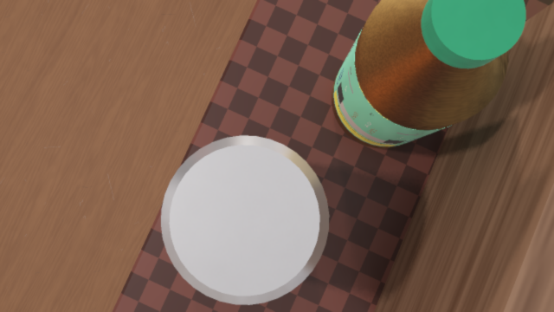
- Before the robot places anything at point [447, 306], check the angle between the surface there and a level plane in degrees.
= 90
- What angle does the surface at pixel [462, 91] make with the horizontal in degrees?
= 63
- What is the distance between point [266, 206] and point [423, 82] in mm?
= 75
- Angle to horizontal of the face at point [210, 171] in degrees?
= 0
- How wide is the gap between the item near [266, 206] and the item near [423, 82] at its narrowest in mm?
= 38
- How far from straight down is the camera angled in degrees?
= 4
